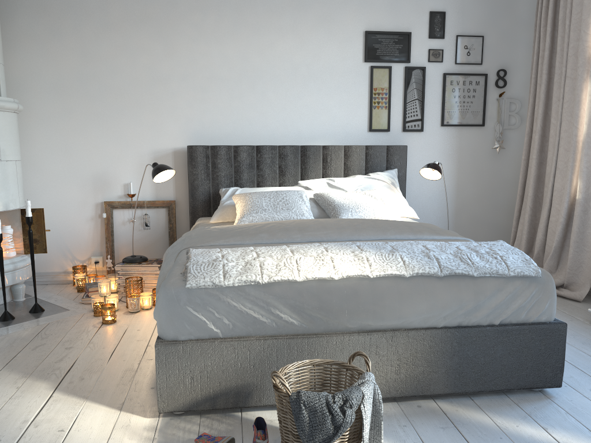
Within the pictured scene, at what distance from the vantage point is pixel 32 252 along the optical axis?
126 inches

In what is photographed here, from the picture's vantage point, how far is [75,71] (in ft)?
12.3

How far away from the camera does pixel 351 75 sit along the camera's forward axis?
399cm

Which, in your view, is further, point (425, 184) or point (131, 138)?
point (425, 184)

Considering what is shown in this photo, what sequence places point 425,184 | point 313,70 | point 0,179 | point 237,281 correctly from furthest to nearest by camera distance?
point 425,184 → point 313,70 → point 0,179 → point 237,281

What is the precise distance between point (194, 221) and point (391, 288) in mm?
2211

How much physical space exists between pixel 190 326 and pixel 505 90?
3.43 m

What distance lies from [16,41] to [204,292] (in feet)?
9.47

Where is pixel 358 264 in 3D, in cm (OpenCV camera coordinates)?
(25, 13, 200)

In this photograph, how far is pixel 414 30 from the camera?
400 cm

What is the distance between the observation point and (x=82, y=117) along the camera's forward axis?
3.79 m

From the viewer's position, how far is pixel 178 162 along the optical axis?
12.9 feet

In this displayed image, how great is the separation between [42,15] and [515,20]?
11.8 ft

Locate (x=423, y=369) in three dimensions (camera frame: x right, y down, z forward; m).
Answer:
(0.51, 0.55, 2.04)

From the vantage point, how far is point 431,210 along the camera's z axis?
4.25 metres

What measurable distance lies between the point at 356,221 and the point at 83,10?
8.31 feet

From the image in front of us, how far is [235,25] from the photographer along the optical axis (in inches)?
151

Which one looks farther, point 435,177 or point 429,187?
point 429,187

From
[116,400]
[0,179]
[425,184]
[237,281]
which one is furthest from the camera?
[425,184]

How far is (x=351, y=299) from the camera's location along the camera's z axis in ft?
6.35

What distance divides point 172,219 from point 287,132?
1.12 meters

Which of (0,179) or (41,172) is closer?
(0,179)

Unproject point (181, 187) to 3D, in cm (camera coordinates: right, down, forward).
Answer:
(-88, -33, 396)
